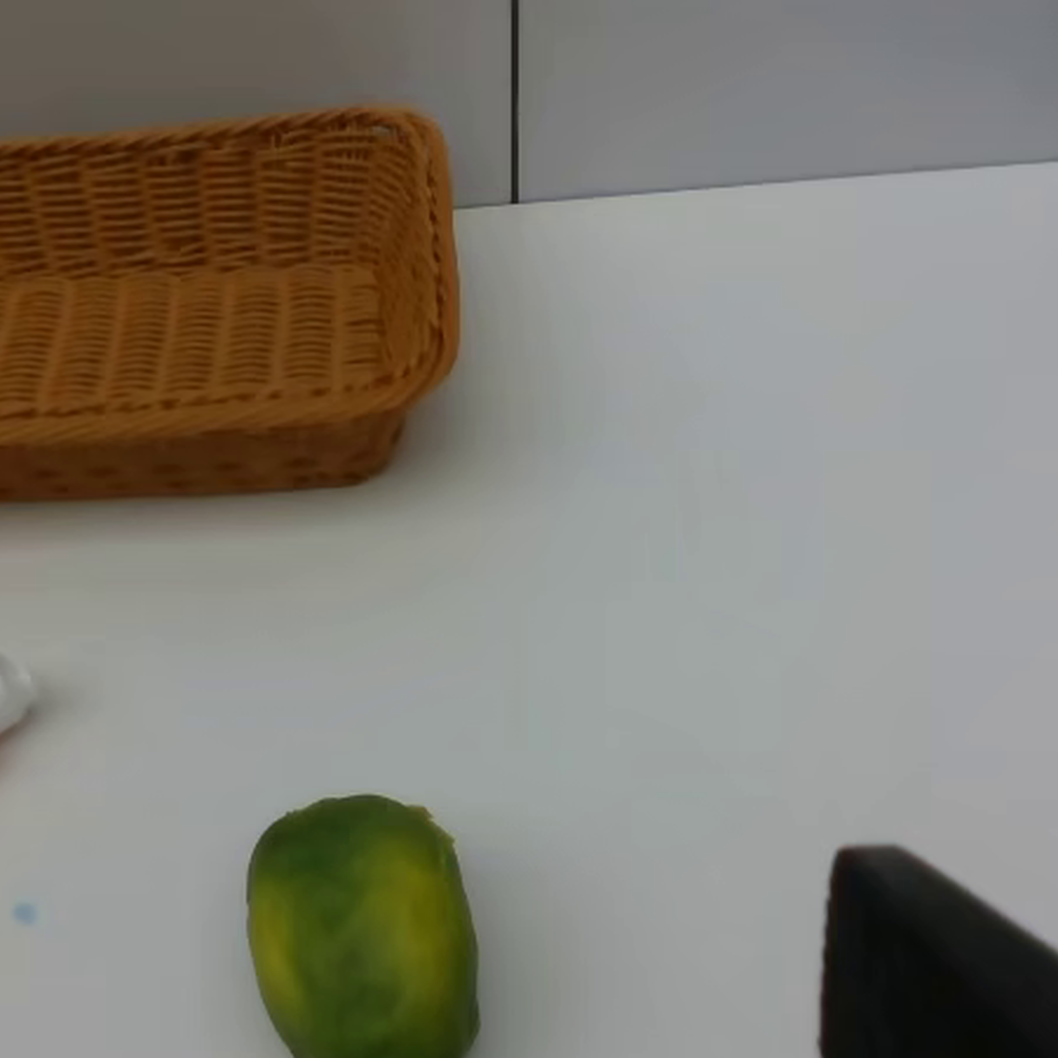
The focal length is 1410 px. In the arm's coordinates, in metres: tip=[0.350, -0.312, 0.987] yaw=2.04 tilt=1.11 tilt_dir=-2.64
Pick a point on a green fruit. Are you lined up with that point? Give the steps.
Green fruit: pixel (367, 946)
Going straight down, the gripper lands: below the image
Offset right in the image ≈ -0.010 m
Offset up in the image ≈ 0.107 m
Image right, in the arm's axes = (cos(yaw), sin(yaw)) = (cos(2.04), sin(2.04)) = (-0.452, 0.892)
Image up, in the arm's axes = (-sin(yaw), cos(yaw)) = (-0.892, -0.452)
Move = offset right × image right + offset up × image up = -0.010 × (-0.452, 0.892) + 0.107 × (-0.892, -0.452) = (-0.091, -0.057) m
Goal = tip + move = (0.350, -0.312) + (-0.091, -0.057) = (0.259, -0.369) m
Length of the move = √((-0.091)² + (-0.057)²) = 0.107 m
Lined up (within 0.02 m)? 0.107 ≥ 0.02, so no
